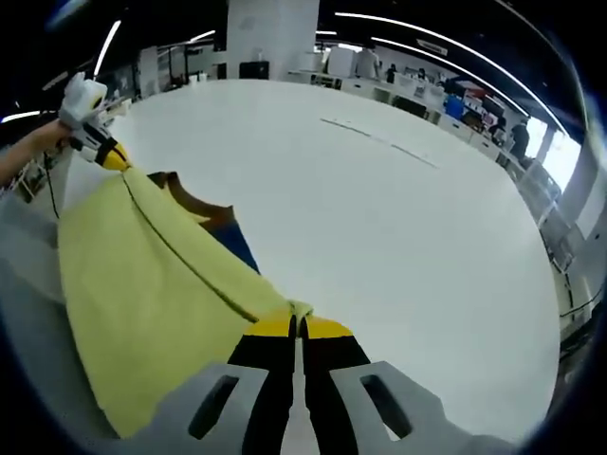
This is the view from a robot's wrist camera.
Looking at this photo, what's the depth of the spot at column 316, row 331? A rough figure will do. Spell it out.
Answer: nine centimetres
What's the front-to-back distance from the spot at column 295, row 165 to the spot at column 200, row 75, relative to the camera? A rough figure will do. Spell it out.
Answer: eighty-two centimetres
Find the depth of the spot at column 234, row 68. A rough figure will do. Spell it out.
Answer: two hundred twenty-eight centimetres
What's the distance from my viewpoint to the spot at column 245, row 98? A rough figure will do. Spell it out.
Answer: fifty-eight centimetres
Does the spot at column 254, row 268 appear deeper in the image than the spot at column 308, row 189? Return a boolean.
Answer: false
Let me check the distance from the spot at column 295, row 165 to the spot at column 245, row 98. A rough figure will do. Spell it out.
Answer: fifty-two centimetres
